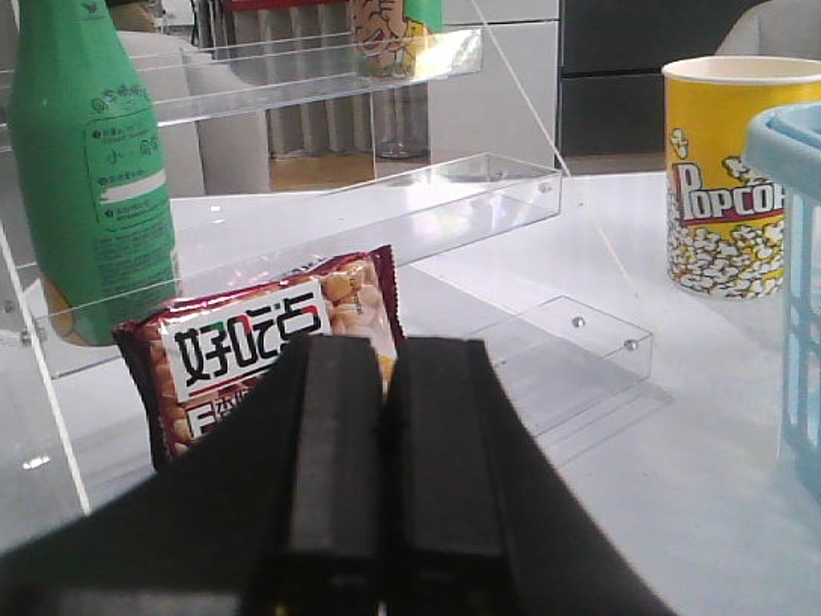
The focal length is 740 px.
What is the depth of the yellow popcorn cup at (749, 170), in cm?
60.5
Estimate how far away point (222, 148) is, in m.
1.65
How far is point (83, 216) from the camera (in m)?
0.34
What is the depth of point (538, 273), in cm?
66.2
